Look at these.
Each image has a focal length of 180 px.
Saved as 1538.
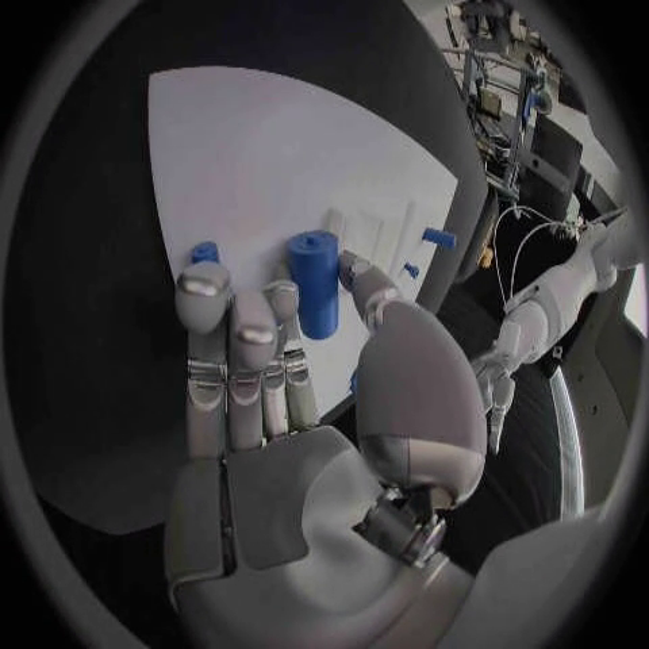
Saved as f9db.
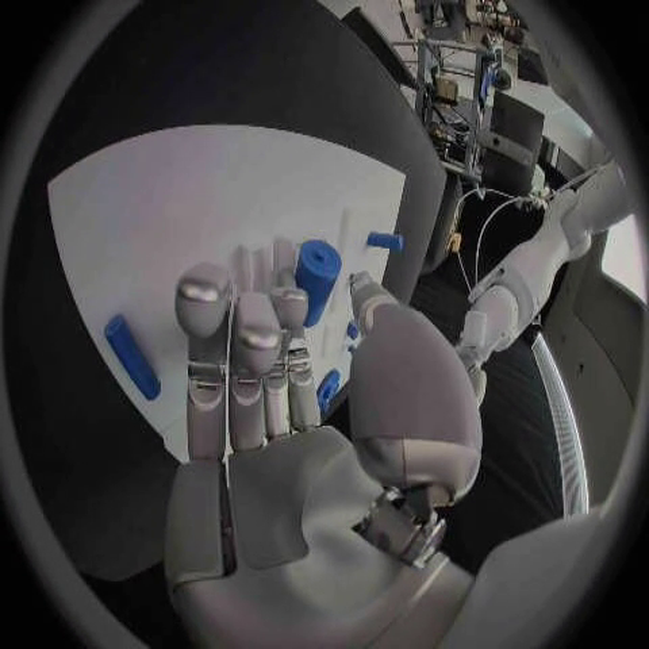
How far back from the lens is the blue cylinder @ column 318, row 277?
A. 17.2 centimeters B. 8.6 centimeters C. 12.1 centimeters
C. 12.1 centimeters
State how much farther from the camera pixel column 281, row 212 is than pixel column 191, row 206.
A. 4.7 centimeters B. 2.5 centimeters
A. 4.7 centimeters
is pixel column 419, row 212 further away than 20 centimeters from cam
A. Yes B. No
A. Yes
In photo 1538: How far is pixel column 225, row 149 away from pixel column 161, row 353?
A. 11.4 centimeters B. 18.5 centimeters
A. 11.4 centimeters
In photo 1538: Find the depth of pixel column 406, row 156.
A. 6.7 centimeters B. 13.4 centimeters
B. 13.4 centimeters
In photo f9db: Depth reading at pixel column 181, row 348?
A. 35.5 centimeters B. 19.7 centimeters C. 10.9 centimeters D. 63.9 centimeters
C. 10.9 centimeters
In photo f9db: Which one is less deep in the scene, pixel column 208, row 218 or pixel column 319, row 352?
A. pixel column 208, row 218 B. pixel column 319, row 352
A. pixel column 208, row 218
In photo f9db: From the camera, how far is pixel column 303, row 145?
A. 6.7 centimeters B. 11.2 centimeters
B. 11.2 centimeters
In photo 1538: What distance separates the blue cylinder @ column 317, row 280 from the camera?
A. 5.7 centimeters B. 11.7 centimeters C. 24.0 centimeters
B. 11.7 centimeters
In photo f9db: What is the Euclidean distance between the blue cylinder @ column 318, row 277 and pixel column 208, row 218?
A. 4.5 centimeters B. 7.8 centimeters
B. 7.8 centimeters
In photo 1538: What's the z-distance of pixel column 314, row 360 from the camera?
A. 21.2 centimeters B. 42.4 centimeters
A. 21.2 centimeters
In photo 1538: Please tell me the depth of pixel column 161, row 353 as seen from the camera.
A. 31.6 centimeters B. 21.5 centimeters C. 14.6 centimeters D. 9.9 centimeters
D. 9.9 centimeters
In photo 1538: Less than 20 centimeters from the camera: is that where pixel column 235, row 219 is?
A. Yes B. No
A. Yes
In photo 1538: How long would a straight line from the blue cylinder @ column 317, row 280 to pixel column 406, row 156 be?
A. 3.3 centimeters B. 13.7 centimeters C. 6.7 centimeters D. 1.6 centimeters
B. 13.7 centimeters
